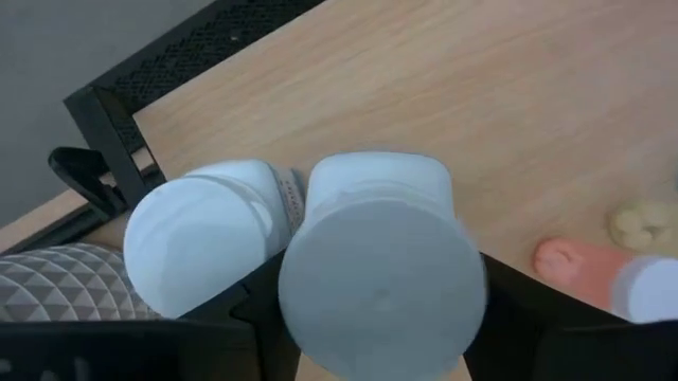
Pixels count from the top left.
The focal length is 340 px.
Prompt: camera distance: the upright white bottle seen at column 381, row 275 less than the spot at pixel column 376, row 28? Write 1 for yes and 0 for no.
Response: 1

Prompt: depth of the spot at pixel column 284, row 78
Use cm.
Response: 16.5 cm

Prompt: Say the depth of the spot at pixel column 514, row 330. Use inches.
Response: 2.6 in

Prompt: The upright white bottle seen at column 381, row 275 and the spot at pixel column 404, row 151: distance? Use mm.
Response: 107 mm

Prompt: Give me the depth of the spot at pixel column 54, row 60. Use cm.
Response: 102.1 cm

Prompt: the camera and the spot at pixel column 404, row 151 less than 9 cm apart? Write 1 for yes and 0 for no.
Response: 0

